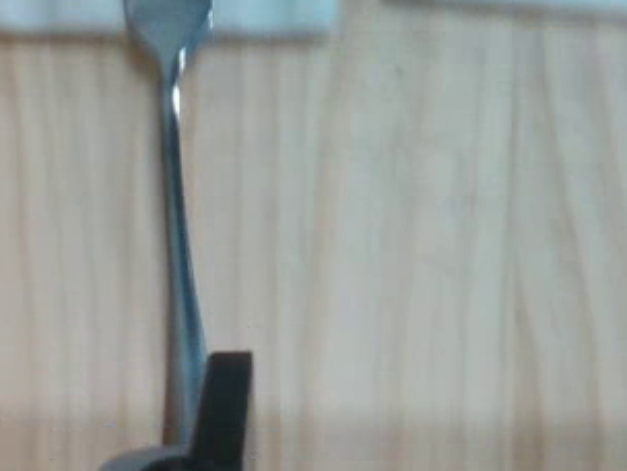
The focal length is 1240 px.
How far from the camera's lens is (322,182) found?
1.230 ft

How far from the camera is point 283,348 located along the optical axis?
375 millimetres

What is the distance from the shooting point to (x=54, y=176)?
385 millimetres

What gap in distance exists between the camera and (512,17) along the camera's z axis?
367 millimetres

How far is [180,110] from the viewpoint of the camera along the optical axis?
1.248ft

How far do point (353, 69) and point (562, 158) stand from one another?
0.221ft

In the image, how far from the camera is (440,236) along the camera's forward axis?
1.215 feet

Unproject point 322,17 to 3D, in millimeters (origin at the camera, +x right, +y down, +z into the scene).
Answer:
(3, -65, 367)

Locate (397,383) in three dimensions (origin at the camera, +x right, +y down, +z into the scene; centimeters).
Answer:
(2.5, 4.3, 37.1)

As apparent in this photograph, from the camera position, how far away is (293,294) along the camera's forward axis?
1.231 feet

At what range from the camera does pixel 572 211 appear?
36.5 cm

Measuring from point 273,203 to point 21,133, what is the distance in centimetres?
8.2

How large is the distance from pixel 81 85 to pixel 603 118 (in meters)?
0.158

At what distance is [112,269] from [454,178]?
0.108 metres

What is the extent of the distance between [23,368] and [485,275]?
143 millimetres

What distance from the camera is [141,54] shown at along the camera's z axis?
0.380 m

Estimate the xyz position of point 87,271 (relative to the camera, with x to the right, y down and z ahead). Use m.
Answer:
(-0.069, 0.011, 0.383)

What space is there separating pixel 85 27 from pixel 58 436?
4.89 inches
